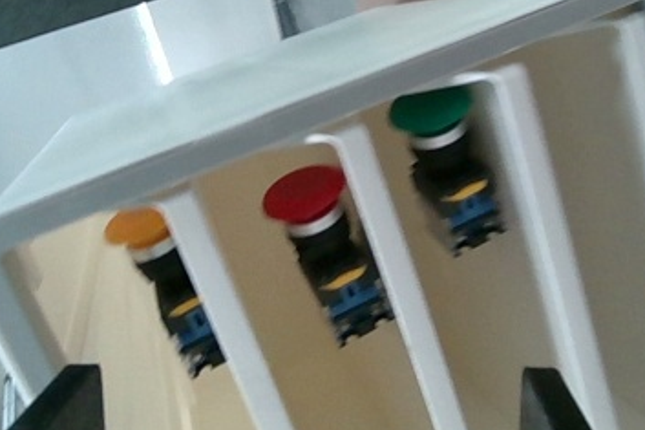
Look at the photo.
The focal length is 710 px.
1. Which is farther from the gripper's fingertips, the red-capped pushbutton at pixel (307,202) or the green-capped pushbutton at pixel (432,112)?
the green-capped pushbutton
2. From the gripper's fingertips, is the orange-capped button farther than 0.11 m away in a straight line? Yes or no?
yes
